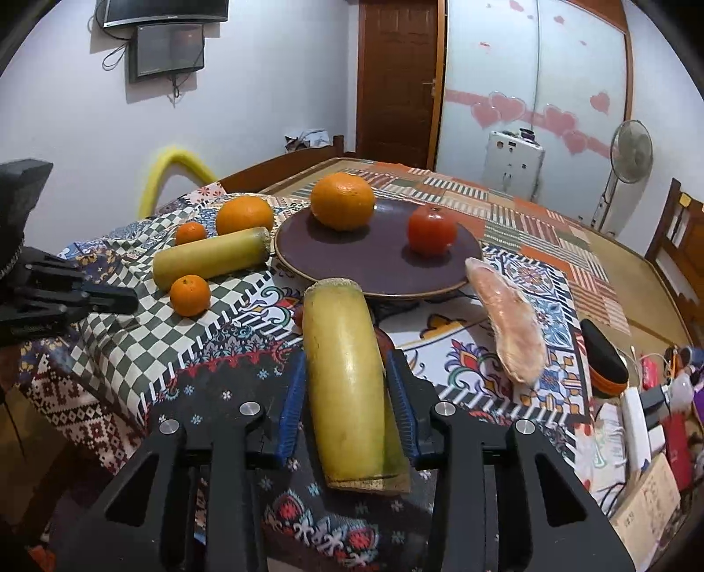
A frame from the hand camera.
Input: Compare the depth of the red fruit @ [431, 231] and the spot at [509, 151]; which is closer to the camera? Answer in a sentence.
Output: The red fruit @ [431, 231] is closer.
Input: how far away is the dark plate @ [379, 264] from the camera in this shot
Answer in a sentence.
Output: I'd estimate 0.238 metres.
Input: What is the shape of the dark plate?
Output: Round
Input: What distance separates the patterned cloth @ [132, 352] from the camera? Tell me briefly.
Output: Looks like 0.154 metres.
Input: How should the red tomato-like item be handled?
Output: It should be grasped gently to avoid bruising or crushing it.
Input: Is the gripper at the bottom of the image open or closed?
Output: Partly open, around a yellow stalk
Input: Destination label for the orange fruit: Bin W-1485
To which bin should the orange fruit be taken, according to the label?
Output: Bin W-1485
